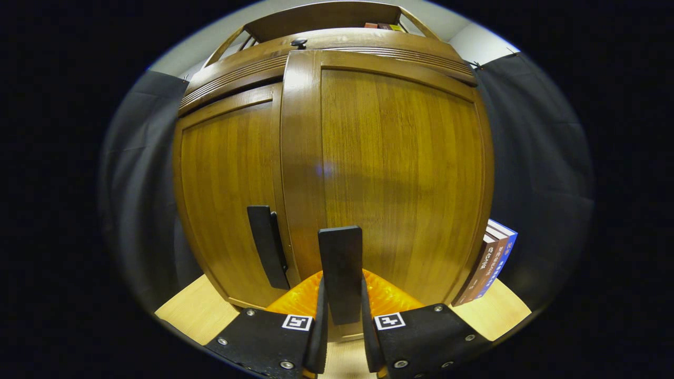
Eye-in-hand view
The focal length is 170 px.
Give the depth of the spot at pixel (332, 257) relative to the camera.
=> 10.9 cm
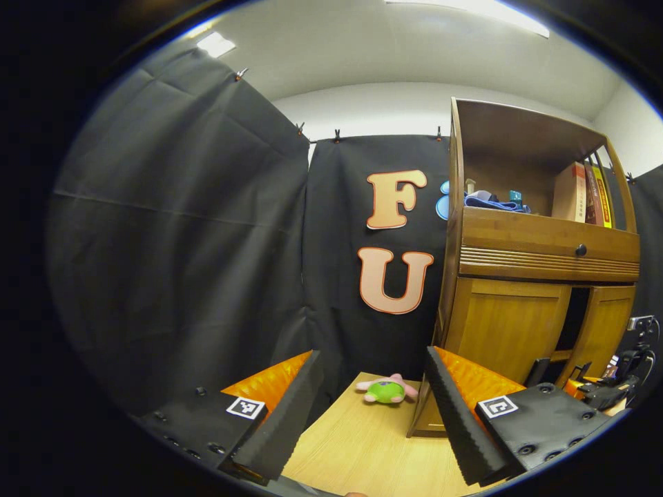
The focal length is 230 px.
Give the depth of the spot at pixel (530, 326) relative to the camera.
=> 29.0 cm
